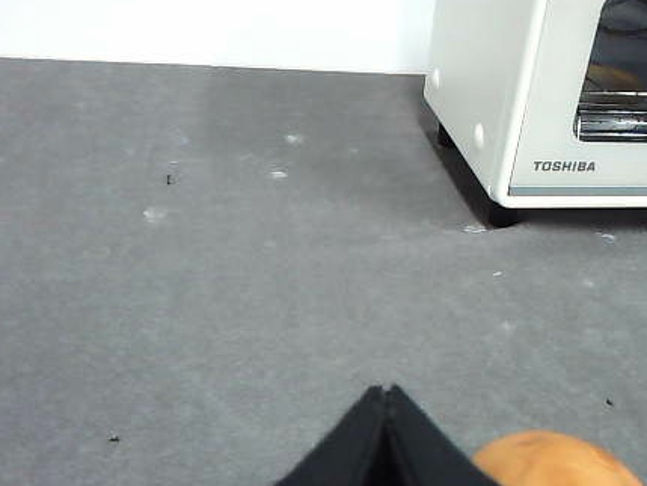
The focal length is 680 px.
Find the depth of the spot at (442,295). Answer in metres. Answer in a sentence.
Along the camera's viewing axis, the spot at (442,295) is 0.383m out.
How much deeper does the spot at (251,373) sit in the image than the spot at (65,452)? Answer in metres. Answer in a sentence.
The depth gap between the spot at (65,452) and the farther spot at (251,373) is 0.043m.
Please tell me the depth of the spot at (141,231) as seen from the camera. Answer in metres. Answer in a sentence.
The distance between the lens and the spot at (141,231) is 0.428m.
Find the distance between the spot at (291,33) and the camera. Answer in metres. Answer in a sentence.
In this image, the depth of the spot at (291,33) is roughly 0.731m.
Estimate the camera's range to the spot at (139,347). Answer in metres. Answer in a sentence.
Along the camera's viewing axis, the spot at (139,347) is 0.333m out.
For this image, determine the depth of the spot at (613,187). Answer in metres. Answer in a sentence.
Relative to the camera, the spot at (613,187) sits at a depth of 0.427m.
